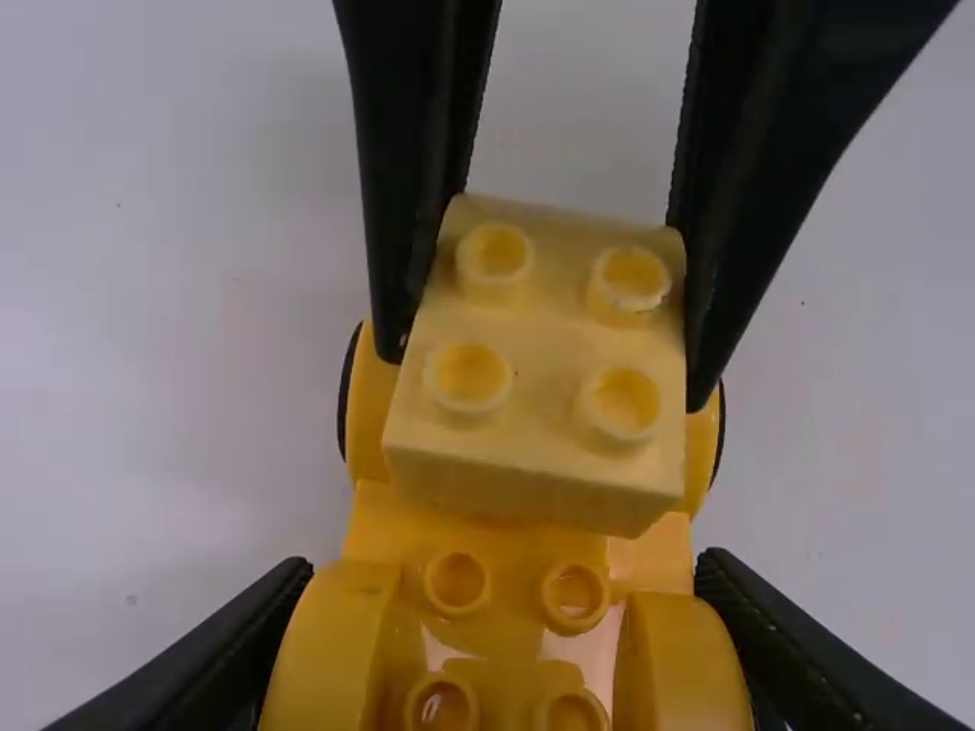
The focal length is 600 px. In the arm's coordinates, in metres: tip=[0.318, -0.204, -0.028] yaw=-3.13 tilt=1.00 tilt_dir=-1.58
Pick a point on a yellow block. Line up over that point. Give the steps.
Yellow block: at (537, 410)
Where the gripper would land: (503, 587)
Error right in the picture ≈ 0.003 m
Error up in the picture ≈ 0.015 m
Picture right, in the arm's axes = (cos(yaw), sin(yaw)) = (cos(-3.13), sin(-3.13)) = (-1.000, -0.012)
Picture up, in the arm's axes = (-sin(yaw), cos(yaw)) = (0.012, -1.000)
Move = error right · picture right + error up · picture up = 0.003 · (-1.000, -0.012) + 0.015 · (0.012, -1.000) = (-0.003, -0.015) m
Target = tip + move = (0.318, -0.204) + (-0.003, -0.015) = (0.315, -0.219) m
Distance to move = √((-0.003)² + (-0.015)²) = 0.015 m
Lined up to begin with (within 0.02 m)? 0.015 < 0.02, so yes
